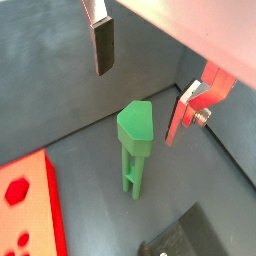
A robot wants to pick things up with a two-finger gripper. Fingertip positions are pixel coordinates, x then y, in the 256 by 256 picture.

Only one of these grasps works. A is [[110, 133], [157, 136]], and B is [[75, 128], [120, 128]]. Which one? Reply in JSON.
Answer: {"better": "A", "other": "finger_hits_object"}

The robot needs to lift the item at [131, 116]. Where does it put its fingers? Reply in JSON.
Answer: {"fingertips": [[109, 137], [158, 142]]}

